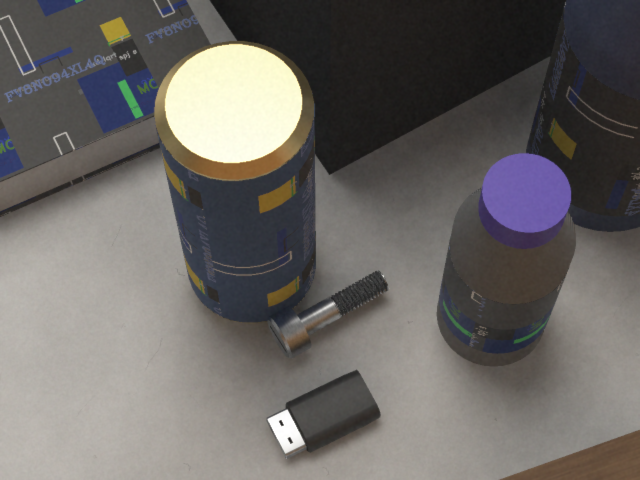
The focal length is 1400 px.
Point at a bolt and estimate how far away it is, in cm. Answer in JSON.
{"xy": [322, 314], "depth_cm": 55.8}
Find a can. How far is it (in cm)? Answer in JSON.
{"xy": [241, 176], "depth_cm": 45.3}
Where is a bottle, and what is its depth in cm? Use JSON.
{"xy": [506, 261], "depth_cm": 48.6}
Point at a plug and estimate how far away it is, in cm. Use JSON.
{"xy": [324, 415], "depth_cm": 54.4}
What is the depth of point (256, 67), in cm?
46.7
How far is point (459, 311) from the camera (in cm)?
53.1
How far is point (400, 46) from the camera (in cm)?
54.0
